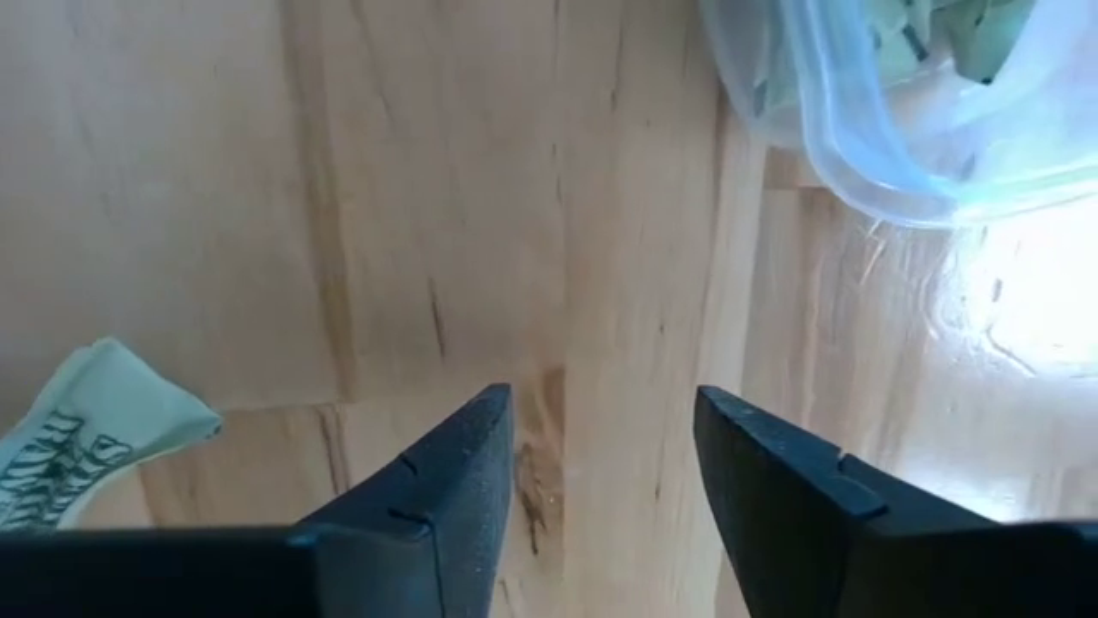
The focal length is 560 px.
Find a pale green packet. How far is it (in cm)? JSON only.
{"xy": [112, 418], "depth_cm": 10.2}
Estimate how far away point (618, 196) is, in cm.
11.6
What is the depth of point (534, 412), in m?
0.126
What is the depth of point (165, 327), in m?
0.104
